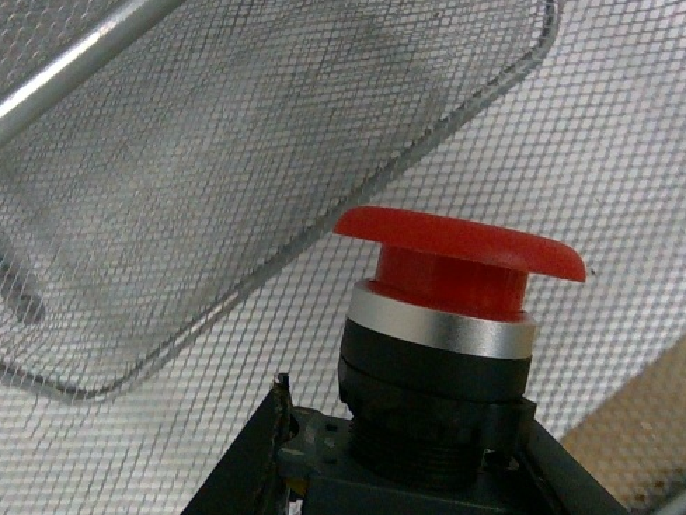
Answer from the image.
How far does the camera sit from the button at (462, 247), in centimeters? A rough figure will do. 7
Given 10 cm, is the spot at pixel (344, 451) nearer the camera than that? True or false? True.
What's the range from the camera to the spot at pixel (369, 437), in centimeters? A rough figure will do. 8
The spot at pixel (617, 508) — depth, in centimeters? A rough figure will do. 7
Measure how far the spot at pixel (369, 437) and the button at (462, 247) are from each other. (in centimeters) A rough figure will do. 3
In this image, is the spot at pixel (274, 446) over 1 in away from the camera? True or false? True.
